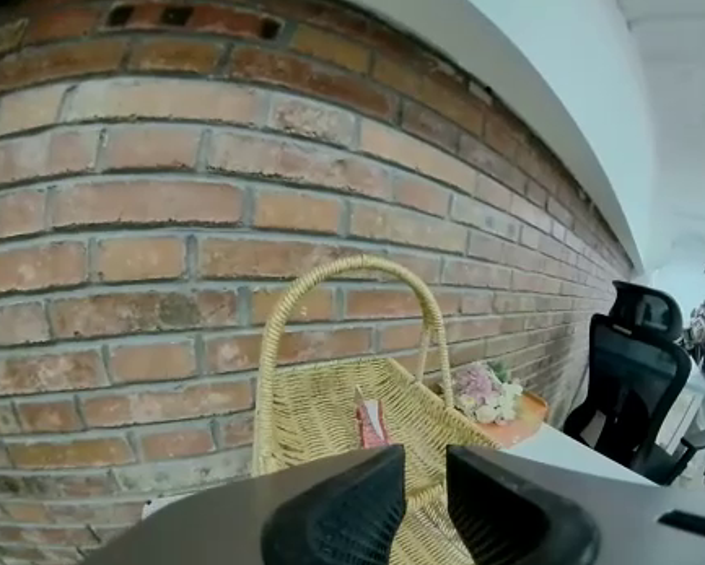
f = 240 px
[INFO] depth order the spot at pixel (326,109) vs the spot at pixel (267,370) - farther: spot at pixel (326,109)
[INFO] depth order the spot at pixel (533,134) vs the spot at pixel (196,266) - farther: spot at pixel (533,134)
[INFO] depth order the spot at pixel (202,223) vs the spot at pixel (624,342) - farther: spot at pixel (624,342)
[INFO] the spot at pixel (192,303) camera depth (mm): 275
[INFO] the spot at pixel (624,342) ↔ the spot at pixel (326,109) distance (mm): 1061
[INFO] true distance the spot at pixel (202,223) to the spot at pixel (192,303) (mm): 88
